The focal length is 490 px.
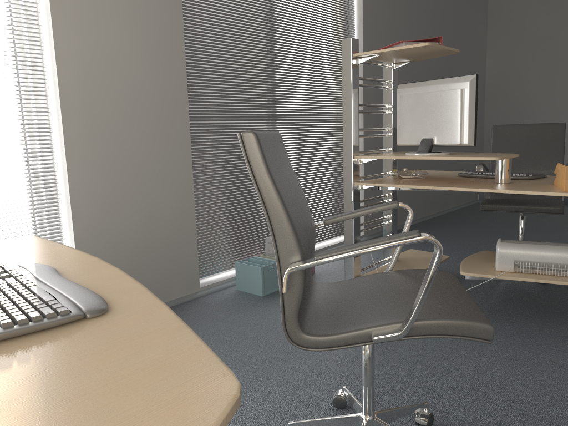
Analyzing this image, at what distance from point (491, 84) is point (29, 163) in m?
6.05

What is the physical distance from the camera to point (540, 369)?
83.3 inches

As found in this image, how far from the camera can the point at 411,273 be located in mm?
1692

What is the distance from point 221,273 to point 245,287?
35 centimetres

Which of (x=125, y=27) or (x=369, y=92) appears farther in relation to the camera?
(x=369, y=92)

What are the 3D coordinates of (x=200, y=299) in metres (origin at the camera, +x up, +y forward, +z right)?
(-0.56, 3.17, -0.54)

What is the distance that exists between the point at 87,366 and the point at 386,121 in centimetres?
288

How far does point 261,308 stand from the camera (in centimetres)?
297

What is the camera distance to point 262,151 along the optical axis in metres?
1.27

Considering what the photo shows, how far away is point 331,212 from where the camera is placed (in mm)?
4398

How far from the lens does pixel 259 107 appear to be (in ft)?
11.9

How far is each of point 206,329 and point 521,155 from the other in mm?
2547

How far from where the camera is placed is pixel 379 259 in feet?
13.1

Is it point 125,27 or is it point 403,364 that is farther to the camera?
point 125,27

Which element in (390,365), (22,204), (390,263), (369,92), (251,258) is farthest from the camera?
(369,92)

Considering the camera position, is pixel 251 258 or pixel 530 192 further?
pixel 251 258

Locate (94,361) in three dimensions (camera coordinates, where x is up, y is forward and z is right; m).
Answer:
(-0.21, 0.69, -0.26)

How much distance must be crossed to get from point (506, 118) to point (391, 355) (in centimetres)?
537

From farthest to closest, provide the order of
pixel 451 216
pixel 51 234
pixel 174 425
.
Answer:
pixel 451 216
pixel 51 234
pixel 174 425

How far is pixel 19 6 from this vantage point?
243 cm

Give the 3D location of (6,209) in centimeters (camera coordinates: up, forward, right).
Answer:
(2, 249, -140)

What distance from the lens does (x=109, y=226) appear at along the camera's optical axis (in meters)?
2.72

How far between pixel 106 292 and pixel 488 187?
2.08 metres
